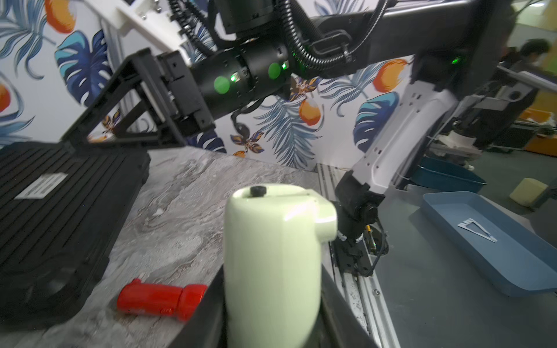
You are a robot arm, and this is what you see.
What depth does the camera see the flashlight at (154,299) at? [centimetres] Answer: 28 cm, roughly.
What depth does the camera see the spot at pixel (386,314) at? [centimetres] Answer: 34 cm, roughly.
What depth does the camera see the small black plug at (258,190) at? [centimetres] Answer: 7 cm, roughly.
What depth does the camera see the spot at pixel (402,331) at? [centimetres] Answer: 33 cm, roughly.
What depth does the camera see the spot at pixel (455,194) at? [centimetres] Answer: 62 cm, roughly.
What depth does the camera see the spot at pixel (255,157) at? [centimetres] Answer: 78 cm, roughly.
